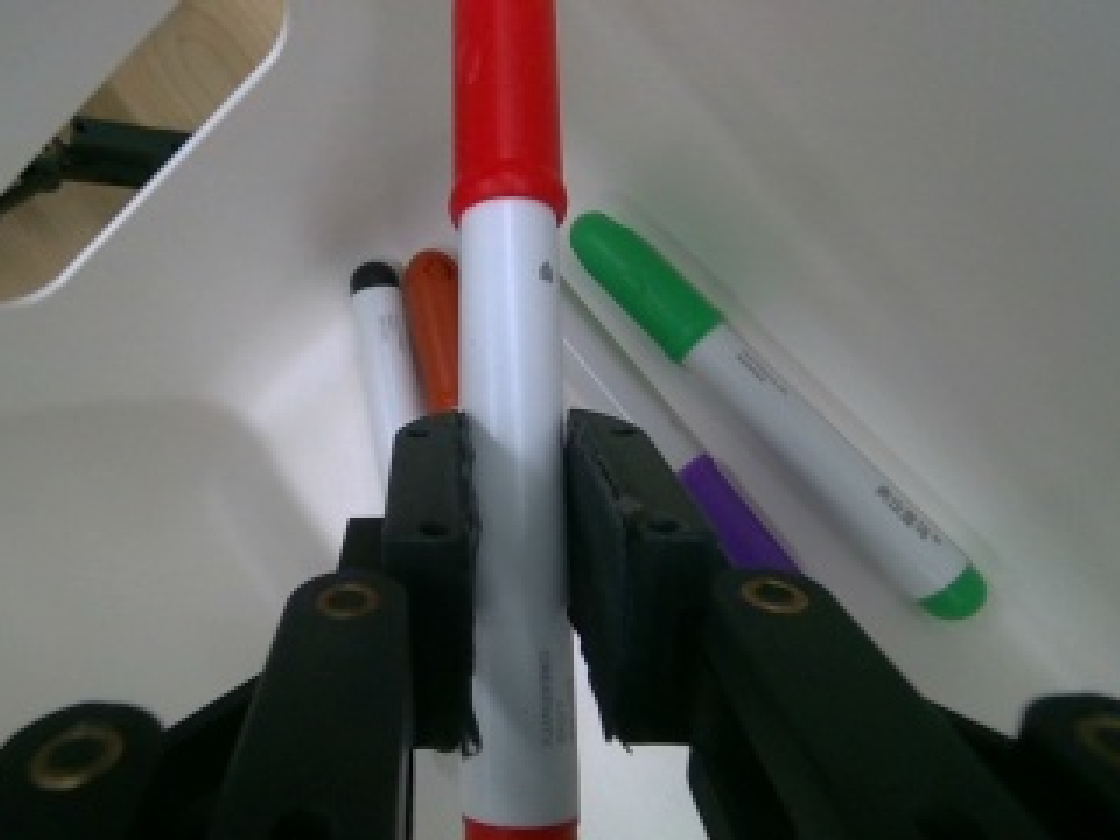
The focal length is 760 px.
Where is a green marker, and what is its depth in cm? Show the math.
Position in the image: (918, 558)
Endpoints: (578, 219), (971, 613)
Span in pixels = sqrt((971 - 578)^2 + (613 - 219)^2) = 556 px
Actual span: about 13.4 cm
Distance from the camera = focal length * actual span / span in pixels = 760 * 13.4 / 556 = 18.3 cm
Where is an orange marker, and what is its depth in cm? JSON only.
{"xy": [428, 285], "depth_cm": 20.9}
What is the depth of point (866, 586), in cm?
18.9
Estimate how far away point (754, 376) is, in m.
0.188
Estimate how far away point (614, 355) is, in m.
0.207
